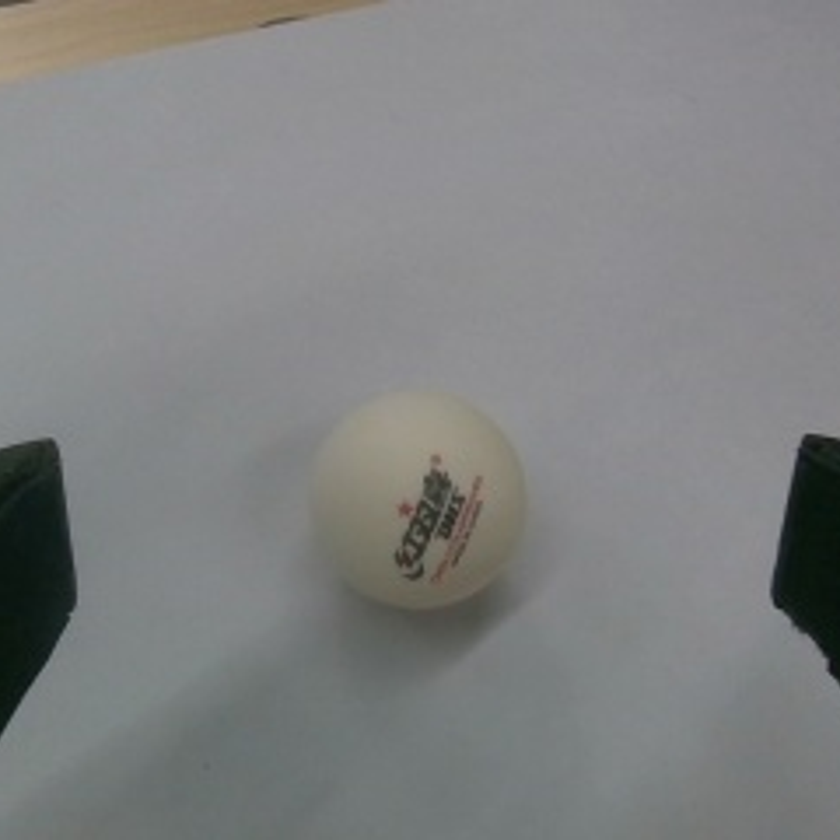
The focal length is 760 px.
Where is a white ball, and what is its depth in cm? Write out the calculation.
Location: (414, 481)
Opposite edges: (418, 393), (418, 607)
Apparent size = 607 − 393 = 214 px
True size ≈ 3.7 cm
Depth = focal length × true size ÷ apparent size = 760 × 3.7 ÷ 214 = 13.1 cm
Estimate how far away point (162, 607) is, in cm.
14.6
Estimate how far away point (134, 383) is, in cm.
17.9
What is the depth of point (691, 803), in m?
0.13
